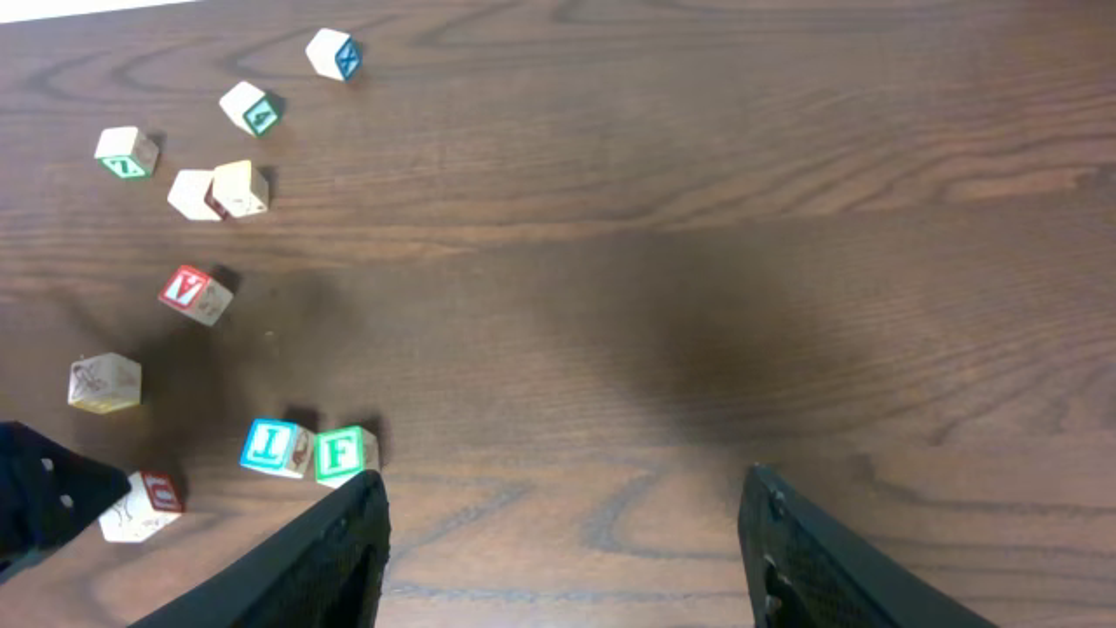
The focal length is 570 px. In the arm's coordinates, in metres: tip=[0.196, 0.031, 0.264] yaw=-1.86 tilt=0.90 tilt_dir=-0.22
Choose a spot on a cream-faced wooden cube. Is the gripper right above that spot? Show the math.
Cream-faced wooden cube: pixel (107, 375)
Going straight down, the gripper lands at: (590, 573)
Gap right in the picture ≈ -0.326 m
Gap up in the picture ≈ 0.118 m
Picture right, in the arm's axes = (cos(yaw), sin(yaw)) = (cos(-1.86), sin(-1.86)) = (-0.285, -0.958)
Picture up, in the arm's axes = (-sin(yaw), cos(yaw)) = (0.958, -0.285)
Move = gap right × picture right + gap up × picture up = -0.326 × (-0.285, -0.958) + 0.118 × (0.958, -0.285) = (0.206, 0.279) m
Target = tip + move = (0.196, 0.031) + (0.206, 0.279) = (0.402, 0.310) m
Length of the move = √(0.206² + 0.279²) = 0.347 m
Lined up (within 0.02 m)? 0.347 ≥ 0.02, so no
